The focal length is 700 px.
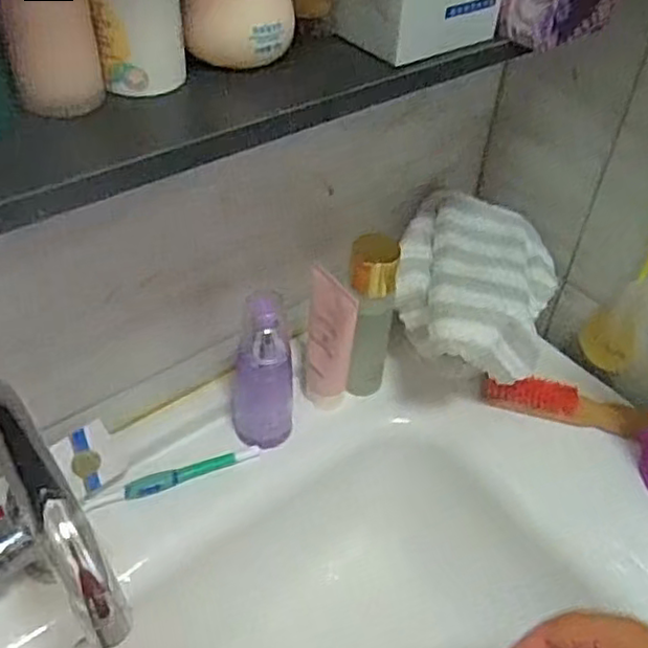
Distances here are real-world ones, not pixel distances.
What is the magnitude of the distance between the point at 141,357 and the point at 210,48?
28.2cm

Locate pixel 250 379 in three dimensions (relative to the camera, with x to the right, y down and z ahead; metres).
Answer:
(-0.060, 0.046, 0.583)

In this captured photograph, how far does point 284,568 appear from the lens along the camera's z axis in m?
0.662

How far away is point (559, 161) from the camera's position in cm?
66.9

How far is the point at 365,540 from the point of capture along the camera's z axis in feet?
2.195

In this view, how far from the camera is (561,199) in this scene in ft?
2.240

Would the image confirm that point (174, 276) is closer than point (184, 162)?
No

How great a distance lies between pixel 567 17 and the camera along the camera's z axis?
43.1 cm

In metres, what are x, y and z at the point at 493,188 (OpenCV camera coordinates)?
(0.182, -0.145, 0.740)

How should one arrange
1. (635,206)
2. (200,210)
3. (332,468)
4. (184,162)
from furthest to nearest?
(332,468) > (635,206) > (200,210) > (184,162)

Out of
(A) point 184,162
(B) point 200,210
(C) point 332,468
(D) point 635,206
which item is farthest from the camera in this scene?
(C) point 332,468

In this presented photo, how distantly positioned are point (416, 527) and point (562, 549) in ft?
0.446

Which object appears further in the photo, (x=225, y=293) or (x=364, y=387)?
(x=364, y=387)

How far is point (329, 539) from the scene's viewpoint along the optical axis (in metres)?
0.671

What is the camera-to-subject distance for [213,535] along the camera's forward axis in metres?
0.656

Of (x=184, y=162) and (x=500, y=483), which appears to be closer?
(x=184, y=162)

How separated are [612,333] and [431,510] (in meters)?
0.253

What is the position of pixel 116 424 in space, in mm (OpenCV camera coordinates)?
(-168, 82, 584)

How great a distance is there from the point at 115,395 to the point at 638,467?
0.472 m

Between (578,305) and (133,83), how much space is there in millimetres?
516

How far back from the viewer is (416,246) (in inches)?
25.62

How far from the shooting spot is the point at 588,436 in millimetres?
656

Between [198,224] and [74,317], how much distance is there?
117mm
